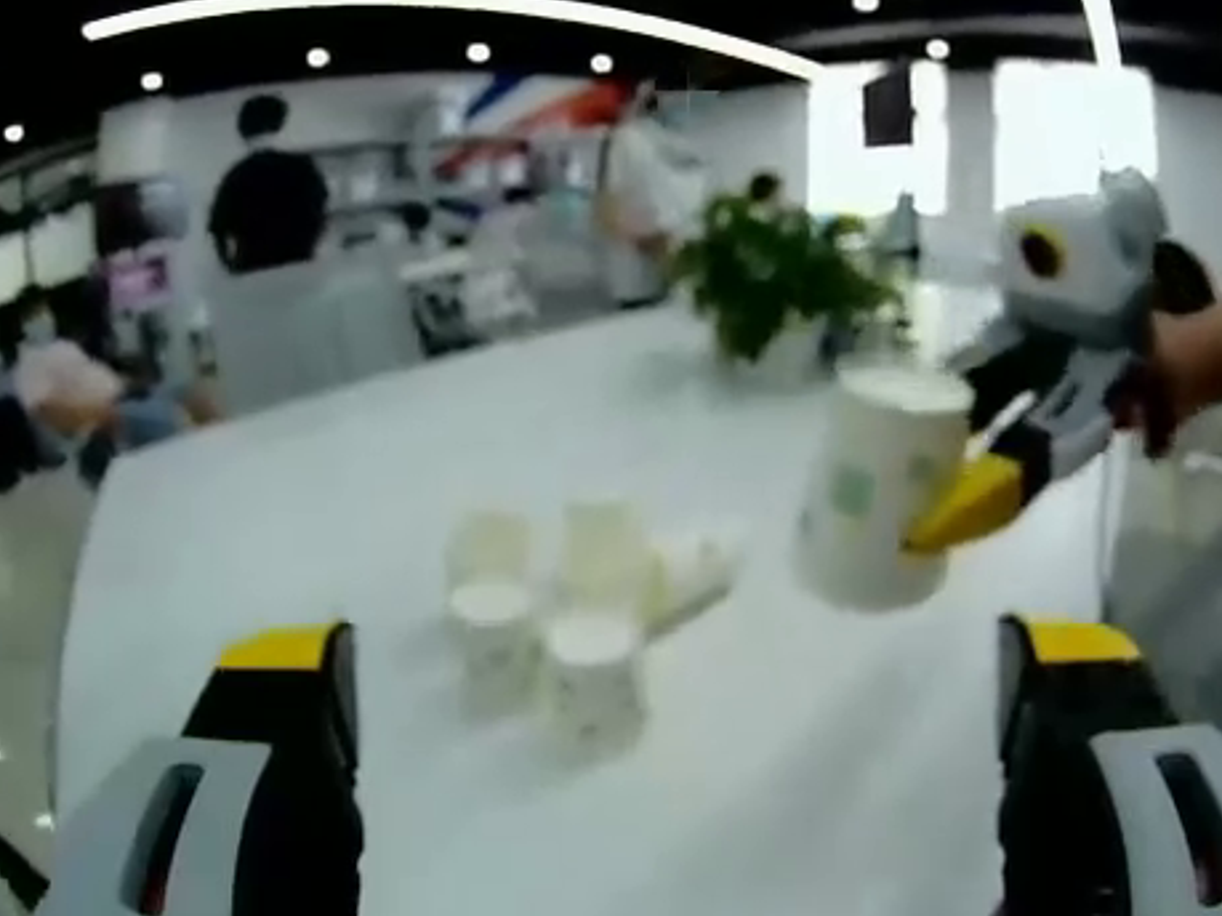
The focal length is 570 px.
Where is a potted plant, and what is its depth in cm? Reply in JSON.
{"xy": [778, 280], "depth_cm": 81.1}
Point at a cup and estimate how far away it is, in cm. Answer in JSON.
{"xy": [898, 435], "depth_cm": 18.6}
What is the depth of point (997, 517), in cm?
18.3
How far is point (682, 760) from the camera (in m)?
0.297
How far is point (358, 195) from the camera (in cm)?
424.5
